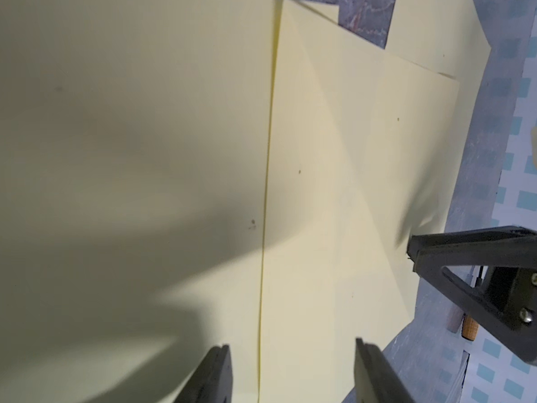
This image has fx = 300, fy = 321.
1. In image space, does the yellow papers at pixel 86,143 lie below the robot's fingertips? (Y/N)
N.
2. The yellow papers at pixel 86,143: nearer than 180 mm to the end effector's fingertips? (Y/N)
Y.
